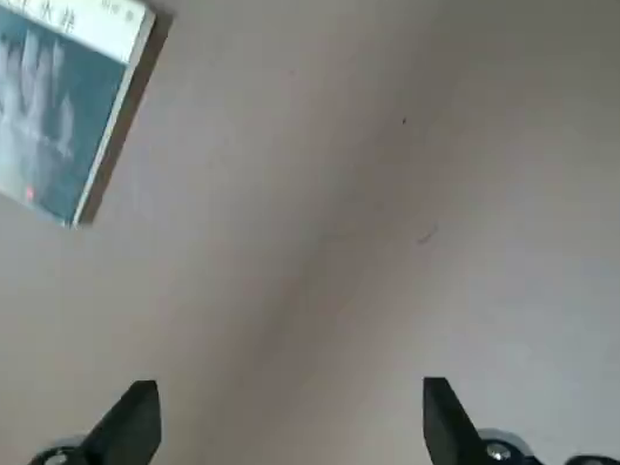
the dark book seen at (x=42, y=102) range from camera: 418 mm
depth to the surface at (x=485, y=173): 368 mm
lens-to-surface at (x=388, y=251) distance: 392 mm
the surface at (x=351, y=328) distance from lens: 408 mm
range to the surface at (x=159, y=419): 145 mm
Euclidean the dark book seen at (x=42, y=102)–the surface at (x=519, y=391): 501 mm
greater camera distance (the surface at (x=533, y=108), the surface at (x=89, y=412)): The surface at (x=89, y=412)
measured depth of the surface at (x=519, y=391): 392 mm
